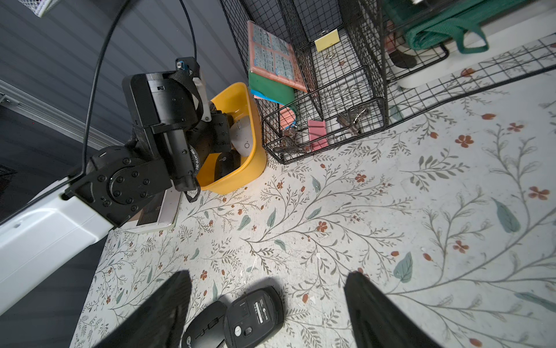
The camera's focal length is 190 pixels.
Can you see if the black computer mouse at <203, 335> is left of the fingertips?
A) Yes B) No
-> A
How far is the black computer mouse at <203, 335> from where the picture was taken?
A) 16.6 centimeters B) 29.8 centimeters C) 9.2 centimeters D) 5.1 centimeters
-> B
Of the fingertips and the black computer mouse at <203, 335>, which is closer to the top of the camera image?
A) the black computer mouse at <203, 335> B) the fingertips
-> B
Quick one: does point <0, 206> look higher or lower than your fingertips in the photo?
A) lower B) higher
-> B
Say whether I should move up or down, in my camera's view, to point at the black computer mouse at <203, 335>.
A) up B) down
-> B
